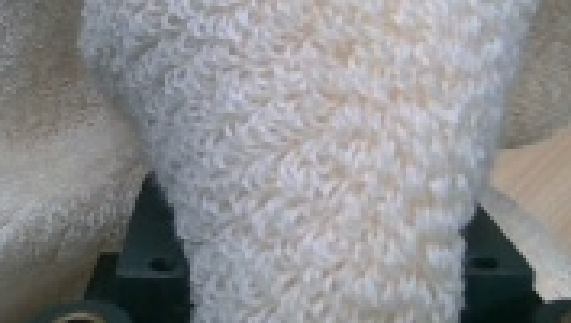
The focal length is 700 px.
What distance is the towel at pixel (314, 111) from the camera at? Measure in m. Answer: 0.076m, roughly.
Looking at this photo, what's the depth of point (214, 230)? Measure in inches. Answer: Its depth is about 3.1in.
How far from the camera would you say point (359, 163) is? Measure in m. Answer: Around 0.075m.
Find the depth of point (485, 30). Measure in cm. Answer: Roughly 8.1cm from the viewpoint.
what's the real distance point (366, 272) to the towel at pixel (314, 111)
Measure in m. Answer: About 0.018m.
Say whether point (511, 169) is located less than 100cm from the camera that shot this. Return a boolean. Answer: true
